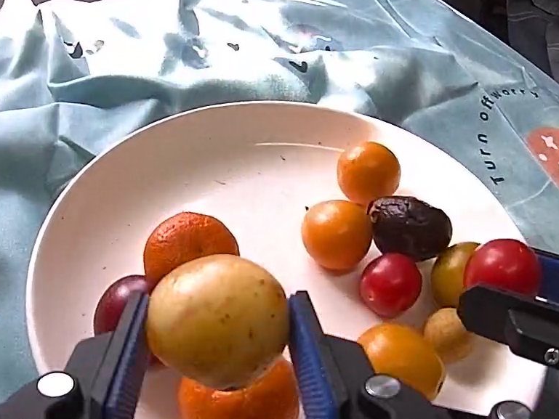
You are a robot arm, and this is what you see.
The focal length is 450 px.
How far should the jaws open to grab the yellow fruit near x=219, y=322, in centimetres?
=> 3.6 cm.
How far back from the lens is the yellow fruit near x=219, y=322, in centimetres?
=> 10.2 cm.
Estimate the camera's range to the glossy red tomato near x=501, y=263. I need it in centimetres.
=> 12.7 cm.
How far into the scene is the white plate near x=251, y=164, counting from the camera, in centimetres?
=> 27.7 cm.
